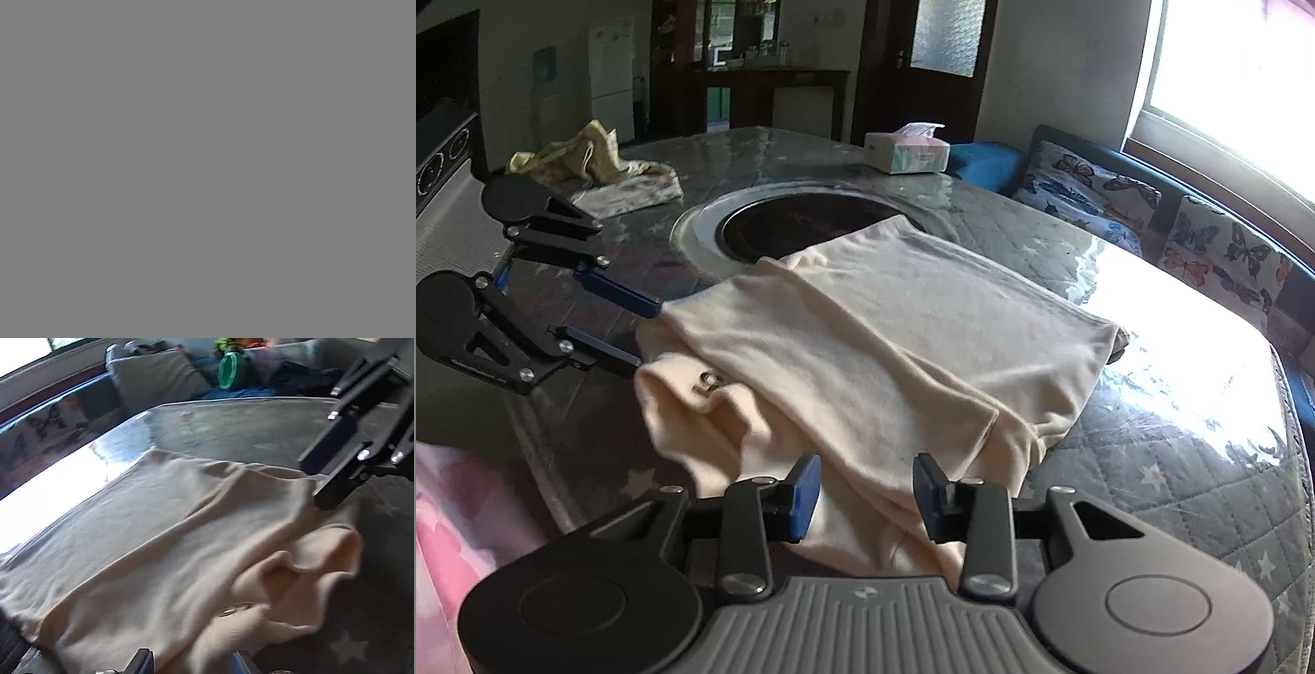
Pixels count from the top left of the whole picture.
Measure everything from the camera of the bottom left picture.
distant one of point (110,402), the cream garment located at (172,541) = Point (110,402)
the cream garment located at (172,541)–point (265,487) distance = 0.10 metres
far object point (187,577) vs point (354,649) = Point (187,577)
point (200,391) or point (31,575) nearer camera = Point (31,575)
distance between point (193,615) and point (354,649) = 0.10 metres
